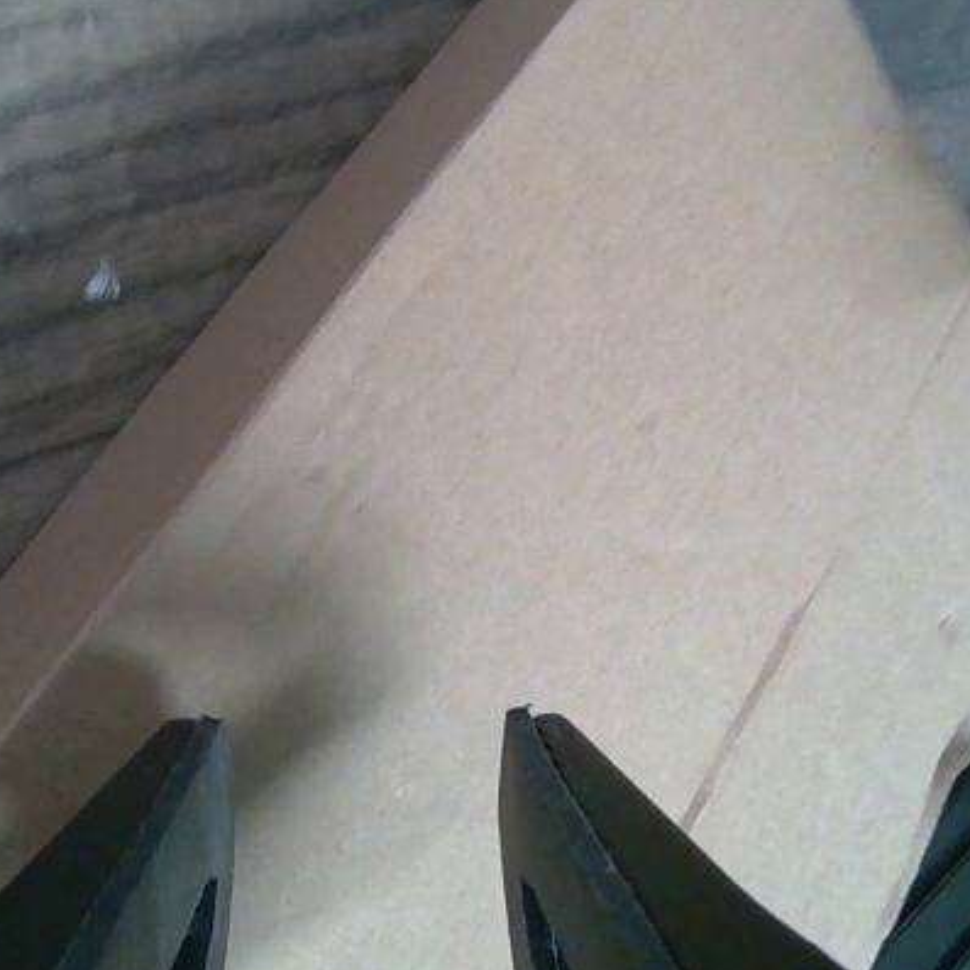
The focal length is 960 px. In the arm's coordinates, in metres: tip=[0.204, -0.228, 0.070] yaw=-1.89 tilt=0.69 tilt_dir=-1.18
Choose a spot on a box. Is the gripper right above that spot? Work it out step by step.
Box: at (636, 409)
Where the gripper would land: (317, 743)
Gap right in the image ≈ 0.048 m
Gap up in the image ≈ 0.036 m
Image right, in the arm's axes = (cos(yaw), sin(yaw)) = (cos(-1.89), sin(-1.89)) = (-0.314, -0.949)
Image up, in the arm's axes = (-sin(yaw), cos(yaw)) = (0.949, -0.314)
Move = gap right × image right + gap up × image up = 0.048 × (-0.314, -0.949) + 0.036 × (0.949, -0.314) = (0.019, -0.057) m
Goal = tip + move = (0.204, -0.228) + (0.019, -0.057) = (0.223, -0.285) m
Length of the move = √(0.019² + (-0.057)²) = 0.060 m
Lined up (within 0.02 m)? 0.060 ≥ 0.02, so no
